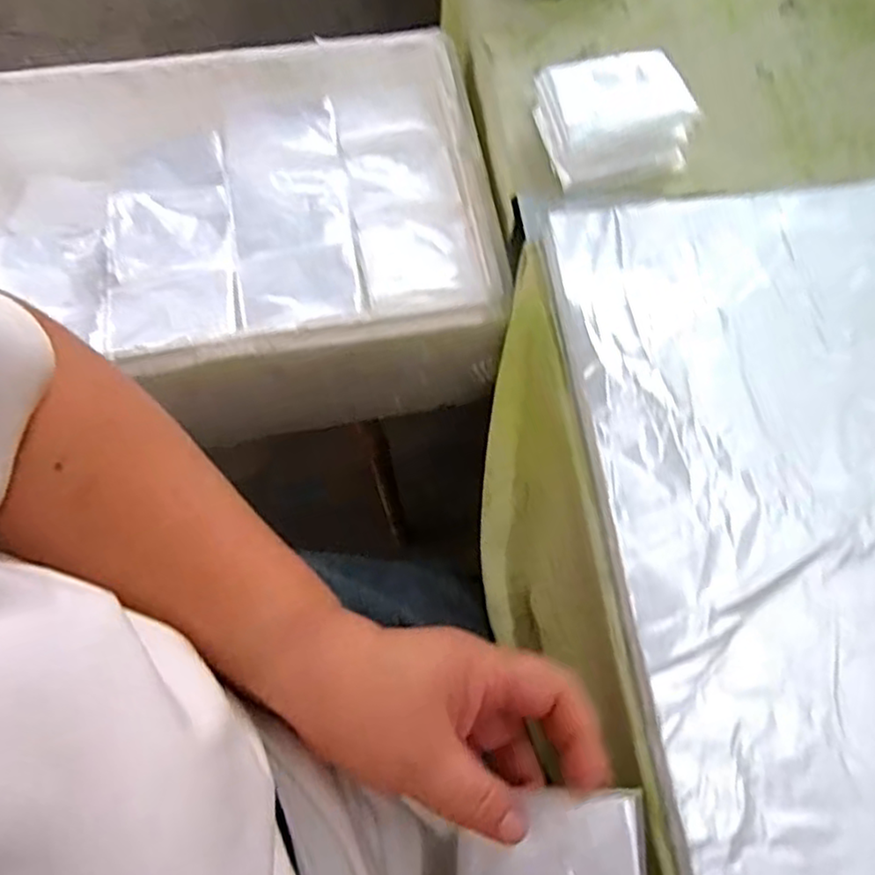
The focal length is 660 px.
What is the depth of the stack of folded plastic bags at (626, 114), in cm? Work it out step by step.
Endpoints: (532, 116), (701, 116)
Actual size ≈ 10.8 cm
Size in the image = 701 - 532 = 169 px
Depth = focal length · actual size / size in the image = 660 · 10.8 / 169 = 42.2 cm
